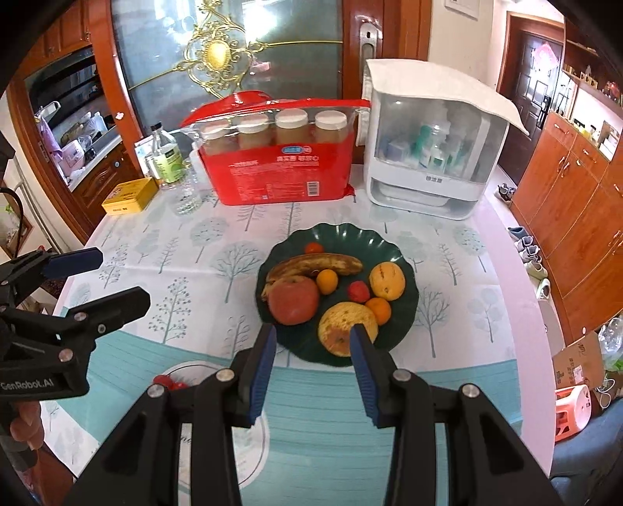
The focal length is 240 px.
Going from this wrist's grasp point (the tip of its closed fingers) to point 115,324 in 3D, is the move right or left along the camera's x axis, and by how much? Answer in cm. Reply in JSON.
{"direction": "left", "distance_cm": 10.1}

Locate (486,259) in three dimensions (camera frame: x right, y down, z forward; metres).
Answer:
(0.345, -0.017, 0.382)

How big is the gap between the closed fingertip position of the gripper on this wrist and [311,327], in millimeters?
194

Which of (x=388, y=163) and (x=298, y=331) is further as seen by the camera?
(x=388, y=163)

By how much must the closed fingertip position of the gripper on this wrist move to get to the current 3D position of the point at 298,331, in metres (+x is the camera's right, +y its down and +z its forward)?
(-0.019, 0.049, 0.183)

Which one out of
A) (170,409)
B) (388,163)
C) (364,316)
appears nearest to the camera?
(170,409)

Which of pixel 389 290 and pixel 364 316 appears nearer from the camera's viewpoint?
pixel 364 316

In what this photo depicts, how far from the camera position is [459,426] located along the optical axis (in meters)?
0.054

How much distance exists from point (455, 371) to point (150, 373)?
0.458m

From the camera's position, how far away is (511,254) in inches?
15.23

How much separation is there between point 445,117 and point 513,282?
0.335m

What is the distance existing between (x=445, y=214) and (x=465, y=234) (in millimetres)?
62

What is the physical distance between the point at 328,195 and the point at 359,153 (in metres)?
0.176

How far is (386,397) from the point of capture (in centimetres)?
7.1

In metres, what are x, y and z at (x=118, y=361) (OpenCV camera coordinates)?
(-0.335, 0.162, 0.285)

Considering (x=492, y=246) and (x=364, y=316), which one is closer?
(x=364, y=316)

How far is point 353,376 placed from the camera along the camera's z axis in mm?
284

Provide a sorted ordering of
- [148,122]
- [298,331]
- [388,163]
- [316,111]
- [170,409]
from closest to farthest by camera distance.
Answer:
[170,409] → [298,331] → [316,111] → [388,163] → [148,122]

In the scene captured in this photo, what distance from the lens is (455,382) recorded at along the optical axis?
0.264 meters

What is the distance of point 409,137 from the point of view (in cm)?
33.9

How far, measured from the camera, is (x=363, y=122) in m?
0.393

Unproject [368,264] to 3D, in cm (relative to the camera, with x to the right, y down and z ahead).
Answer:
(8.8, -0.6, 37.1)

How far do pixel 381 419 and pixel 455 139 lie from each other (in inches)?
17.09

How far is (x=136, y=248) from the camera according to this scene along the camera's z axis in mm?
430

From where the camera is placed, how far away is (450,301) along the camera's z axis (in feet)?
1.106

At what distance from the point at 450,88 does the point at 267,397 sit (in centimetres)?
51.8

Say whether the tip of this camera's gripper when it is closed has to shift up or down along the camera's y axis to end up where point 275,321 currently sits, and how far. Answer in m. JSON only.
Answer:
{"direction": "down", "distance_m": 0.036}
